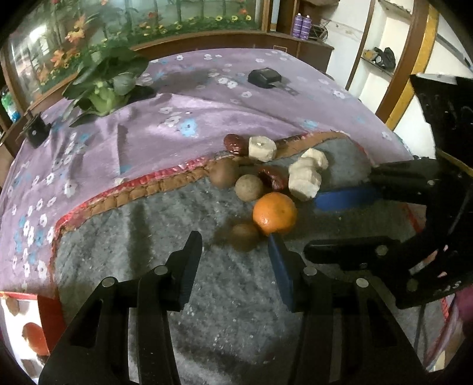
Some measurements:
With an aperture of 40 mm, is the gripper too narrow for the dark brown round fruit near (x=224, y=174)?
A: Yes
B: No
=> B: No
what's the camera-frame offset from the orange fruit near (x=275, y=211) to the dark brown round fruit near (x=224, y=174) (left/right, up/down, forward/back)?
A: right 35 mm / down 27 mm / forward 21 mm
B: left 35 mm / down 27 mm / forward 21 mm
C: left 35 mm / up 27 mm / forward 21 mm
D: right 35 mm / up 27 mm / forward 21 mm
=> C: left 35 mm / up 27 mm / forward 21 mm
